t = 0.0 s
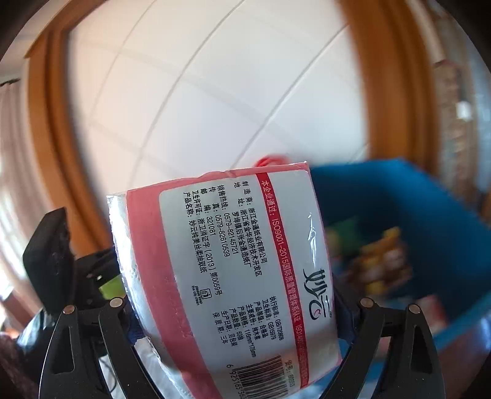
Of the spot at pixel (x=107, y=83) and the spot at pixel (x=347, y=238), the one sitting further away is the spot at pixel (x=107, y=83).
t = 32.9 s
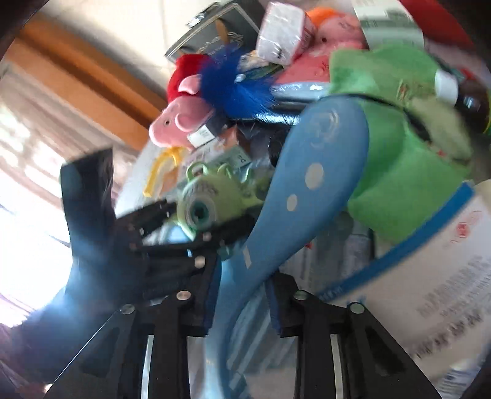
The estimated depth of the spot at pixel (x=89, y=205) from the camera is 8.2 cm.
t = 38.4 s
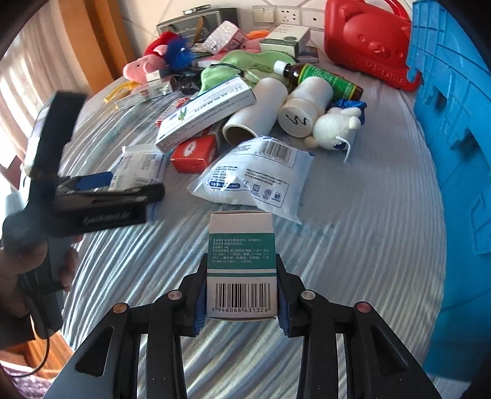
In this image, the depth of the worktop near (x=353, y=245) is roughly 14.0 cm.
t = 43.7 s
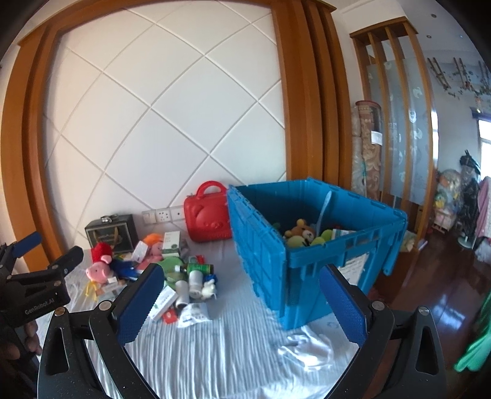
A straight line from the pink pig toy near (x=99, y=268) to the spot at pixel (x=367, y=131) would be 171.8 cm long.
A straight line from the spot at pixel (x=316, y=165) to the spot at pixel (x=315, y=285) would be 82.0 cm long.
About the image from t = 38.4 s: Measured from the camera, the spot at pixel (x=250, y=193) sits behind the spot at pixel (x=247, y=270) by 7.2 cm.
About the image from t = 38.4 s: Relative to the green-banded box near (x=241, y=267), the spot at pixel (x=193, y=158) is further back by 9.4 cm.
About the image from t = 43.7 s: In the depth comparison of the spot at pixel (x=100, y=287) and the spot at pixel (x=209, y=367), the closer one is the spot at pixel (x=209, y=367).
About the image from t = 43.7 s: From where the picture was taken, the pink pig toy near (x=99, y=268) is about 57.1 cm away.
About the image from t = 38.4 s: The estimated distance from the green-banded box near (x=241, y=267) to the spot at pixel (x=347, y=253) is 10.0 cm.
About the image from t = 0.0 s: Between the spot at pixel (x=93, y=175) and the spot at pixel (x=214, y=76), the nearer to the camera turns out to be the spot at pixel (x=214, y=76).
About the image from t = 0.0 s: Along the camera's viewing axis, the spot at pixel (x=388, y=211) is 53.8 cm out.
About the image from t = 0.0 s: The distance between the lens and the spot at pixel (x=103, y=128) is 73.4 cm.
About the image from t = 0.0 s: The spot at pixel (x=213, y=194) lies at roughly 7.8 cm from the camera.
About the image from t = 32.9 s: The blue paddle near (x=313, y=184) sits 7.4 cm from the camera.
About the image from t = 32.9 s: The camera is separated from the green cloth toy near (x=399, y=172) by 7.6 cm.
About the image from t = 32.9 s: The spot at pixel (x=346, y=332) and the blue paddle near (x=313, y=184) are 6.6 cm apart.
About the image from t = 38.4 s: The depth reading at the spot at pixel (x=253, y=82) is 23.5 cm.
